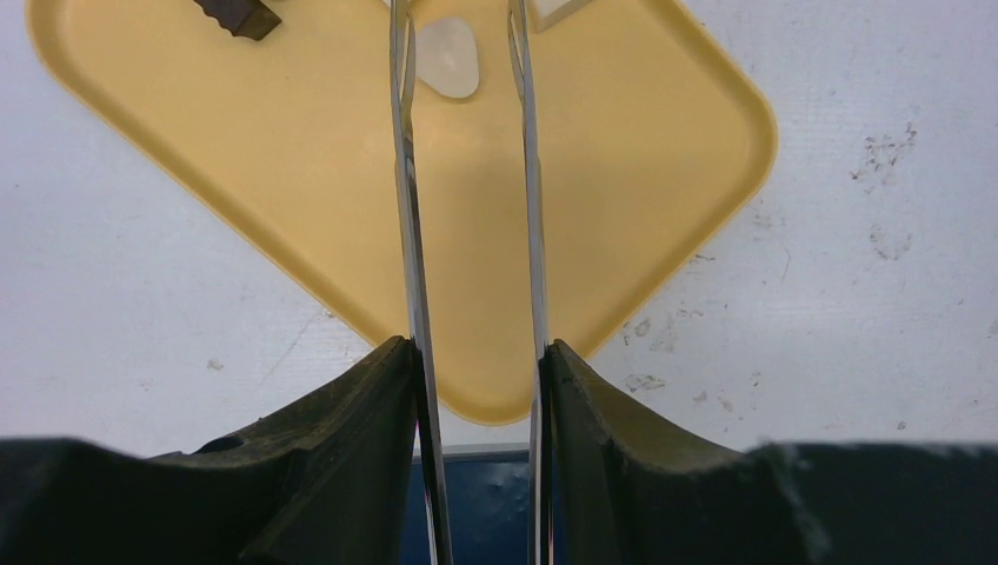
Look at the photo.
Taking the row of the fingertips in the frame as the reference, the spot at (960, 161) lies above it.
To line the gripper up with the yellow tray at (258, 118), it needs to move 11.4 centimeters to the left.
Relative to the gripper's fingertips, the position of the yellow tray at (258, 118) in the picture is higher.
